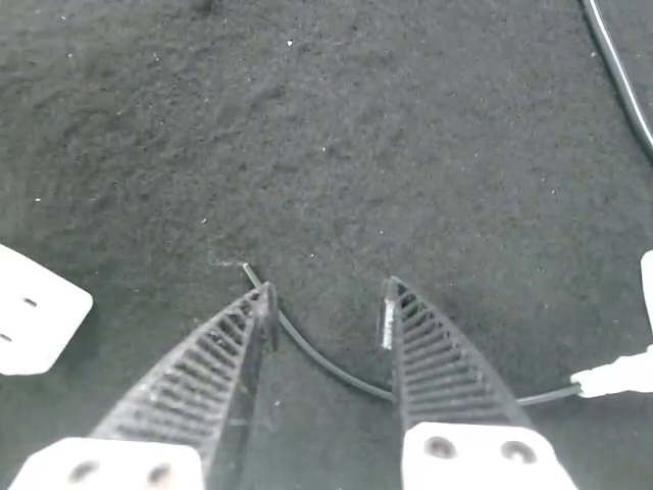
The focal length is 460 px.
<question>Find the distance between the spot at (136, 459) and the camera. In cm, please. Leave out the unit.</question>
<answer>7.3</answer>
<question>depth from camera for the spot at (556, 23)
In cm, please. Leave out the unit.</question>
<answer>19.1</answer>
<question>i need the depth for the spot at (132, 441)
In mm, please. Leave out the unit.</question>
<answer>81</answer>
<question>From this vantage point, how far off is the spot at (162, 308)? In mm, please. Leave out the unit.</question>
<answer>159</answer>
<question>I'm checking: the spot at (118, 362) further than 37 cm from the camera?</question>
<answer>No.</answer>
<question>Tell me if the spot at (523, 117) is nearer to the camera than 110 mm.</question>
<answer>No.</answer>
